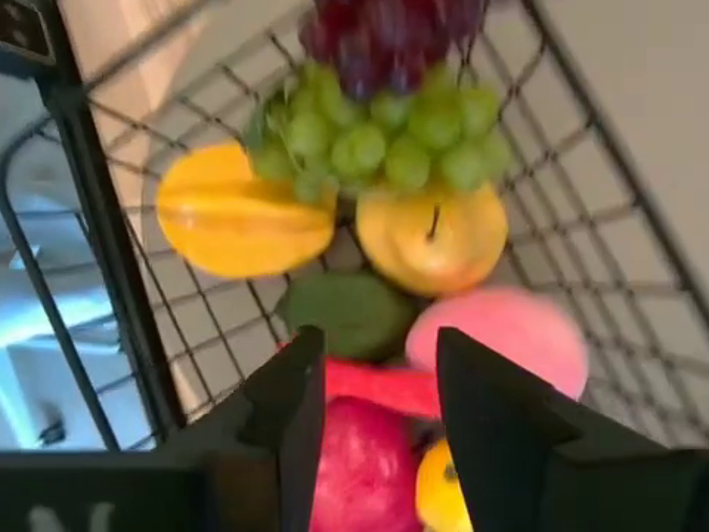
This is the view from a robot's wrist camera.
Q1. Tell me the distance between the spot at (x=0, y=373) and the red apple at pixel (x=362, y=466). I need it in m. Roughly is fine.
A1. 1.38 metres

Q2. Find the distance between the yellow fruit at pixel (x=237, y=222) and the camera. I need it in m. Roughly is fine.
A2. 0.23 metres

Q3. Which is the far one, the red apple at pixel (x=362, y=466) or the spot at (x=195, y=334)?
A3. the spot at (x=195, y=334)

